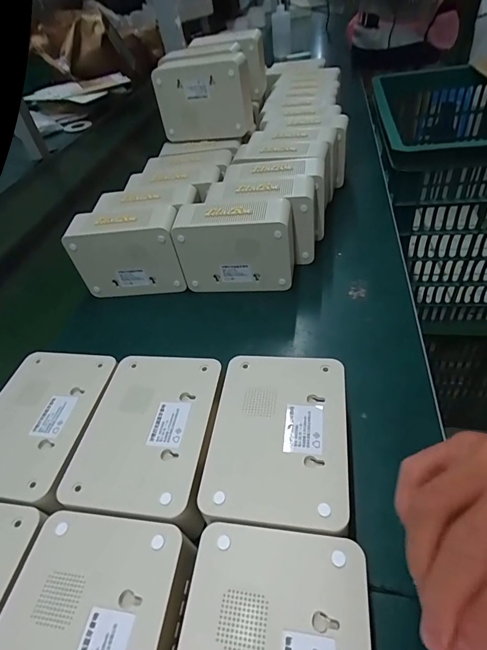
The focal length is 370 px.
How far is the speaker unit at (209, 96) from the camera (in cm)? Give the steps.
Opposite edges: (155, 95), (251, 95)
Real size ≈ 15.4 cm
Size in the image = 251 - 155 = 96 px
Distance = focal length · real size / size in the image = 370 · 15.4 / 96 = 59.4 cm
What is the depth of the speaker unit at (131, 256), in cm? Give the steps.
Opposite edges: (65, 250), (175, 250)
Real size ≈ 14.8 cm
Size in the image = 175 - 65 = 110 px
Distance = focal length · real size / size in the image = 370 · 14.8 / 110 = 49.8 cm
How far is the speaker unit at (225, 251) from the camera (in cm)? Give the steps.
Opposite edges: (173, 244), (293, 244)
Real size ≈ 15.5 cm
Size in the image = 293 - 173 = 120 px
Distance = focal length · real size / size in the image = 370 · 15.5 / 120 = 47.8 cm
